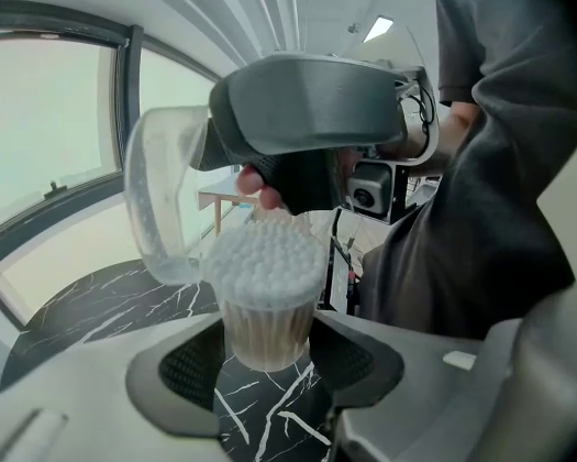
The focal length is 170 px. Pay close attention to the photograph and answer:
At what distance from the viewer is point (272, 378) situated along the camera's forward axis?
0.773 ft

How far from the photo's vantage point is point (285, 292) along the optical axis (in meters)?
0.067

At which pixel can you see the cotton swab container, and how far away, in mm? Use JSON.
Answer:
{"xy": [266, 296], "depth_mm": 66}

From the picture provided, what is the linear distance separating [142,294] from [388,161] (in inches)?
20.93

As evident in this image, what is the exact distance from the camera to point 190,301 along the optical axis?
1.105ft

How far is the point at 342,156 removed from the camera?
0.125m

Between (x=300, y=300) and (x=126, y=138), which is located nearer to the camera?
(x=300, y=300)

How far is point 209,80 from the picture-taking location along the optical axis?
120.3cm

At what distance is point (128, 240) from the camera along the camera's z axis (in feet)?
2.417

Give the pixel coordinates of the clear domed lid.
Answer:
(159, 208)

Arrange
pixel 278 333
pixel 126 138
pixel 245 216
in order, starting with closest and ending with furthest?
pixel 278 333, pixel 126 138, pixel 245 216

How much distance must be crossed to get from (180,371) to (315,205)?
0.466 ft

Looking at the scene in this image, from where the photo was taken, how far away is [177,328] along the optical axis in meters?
0.069

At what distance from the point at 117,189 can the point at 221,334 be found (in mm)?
1021

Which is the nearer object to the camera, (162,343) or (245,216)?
(162,343)

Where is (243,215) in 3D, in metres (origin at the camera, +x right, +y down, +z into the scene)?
(-0.636, -0.229, 2.279)

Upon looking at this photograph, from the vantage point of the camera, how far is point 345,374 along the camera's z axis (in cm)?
7.0

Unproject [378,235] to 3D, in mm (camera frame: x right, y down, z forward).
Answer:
(1305, 71, 2291)
